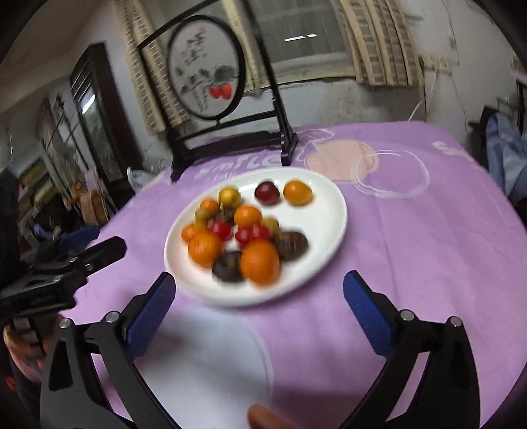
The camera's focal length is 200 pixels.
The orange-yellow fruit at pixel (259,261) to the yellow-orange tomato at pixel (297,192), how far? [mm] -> 130 millimetres.
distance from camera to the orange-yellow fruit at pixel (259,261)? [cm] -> 18.7 centimetres.
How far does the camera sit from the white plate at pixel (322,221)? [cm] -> 25.6 centimetres.
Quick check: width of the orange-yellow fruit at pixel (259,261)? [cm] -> 3.9 centimetres.
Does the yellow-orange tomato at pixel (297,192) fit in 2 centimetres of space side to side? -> No.
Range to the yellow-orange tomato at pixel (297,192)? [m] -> 0.280 metres.
